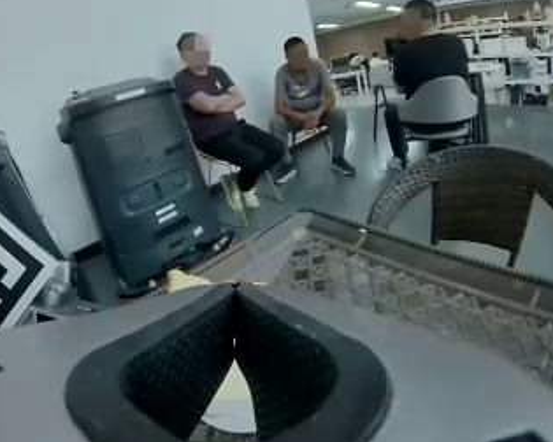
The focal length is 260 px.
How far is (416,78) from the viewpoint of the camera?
125.8cm

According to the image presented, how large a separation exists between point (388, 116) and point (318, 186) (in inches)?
30.14

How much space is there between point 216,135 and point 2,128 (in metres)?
1.333

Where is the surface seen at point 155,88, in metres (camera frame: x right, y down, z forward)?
(-0.513, -0.551, 0.951)

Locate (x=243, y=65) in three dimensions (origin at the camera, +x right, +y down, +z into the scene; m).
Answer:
(-0.272, -1.374, 2.074)

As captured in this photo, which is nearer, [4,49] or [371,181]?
[4,49]

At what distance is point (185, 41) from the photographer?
1.347 m

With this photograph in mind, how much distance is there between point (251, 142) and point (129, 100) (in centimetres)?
84.4

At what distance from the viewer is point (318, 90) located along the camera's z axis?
203.9cm

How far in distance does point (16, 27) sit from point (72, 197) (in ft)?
3.726

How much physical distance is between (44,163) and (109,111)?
2.553ft

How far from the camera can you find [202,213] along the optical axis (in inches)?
53.11

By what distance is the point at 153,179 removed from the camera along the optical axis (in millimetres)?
1116

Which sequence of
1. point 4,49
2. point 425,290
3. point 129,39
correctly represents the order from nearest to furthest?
point 425,290 < point 4,49 < point 129,39

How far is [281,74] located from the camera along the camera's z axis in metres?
2.015

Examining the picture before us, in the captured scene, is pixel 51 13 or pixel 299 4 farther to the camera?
pixel 299 4

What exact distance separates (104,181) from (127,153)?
0.165 m

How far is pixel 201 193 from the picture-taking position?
4.313ft

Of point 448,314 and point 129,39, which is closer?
point 448,314

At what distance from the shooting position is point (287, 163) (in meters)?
2.357

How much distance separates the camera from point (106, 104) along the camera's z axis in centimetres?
83.9

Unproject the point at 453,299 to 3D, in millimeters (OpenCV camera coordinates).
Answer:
(240, 114, 344)

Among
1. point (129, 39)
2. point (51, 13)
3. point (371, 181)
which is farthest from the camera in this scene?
point (371, 181)
